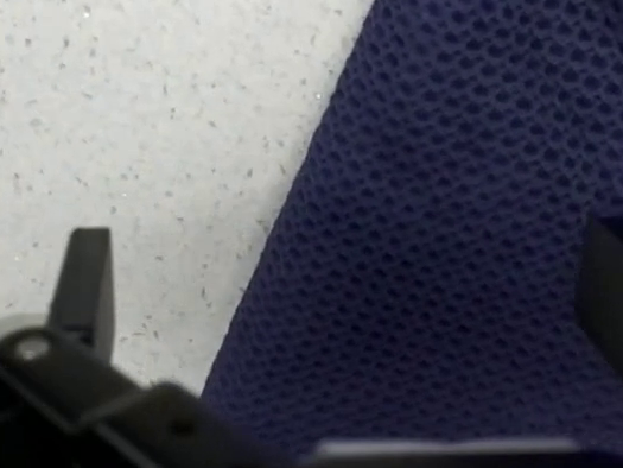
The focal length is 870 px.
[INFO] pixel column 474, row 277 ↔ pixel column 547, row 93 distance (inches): 2.1
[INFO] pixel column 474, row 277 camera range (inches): 9.9
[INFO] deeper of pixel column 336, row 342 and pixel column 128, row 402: pixel column 336, row 342
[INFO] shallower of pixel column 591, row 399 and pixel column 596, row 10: pixel column 596, row 10
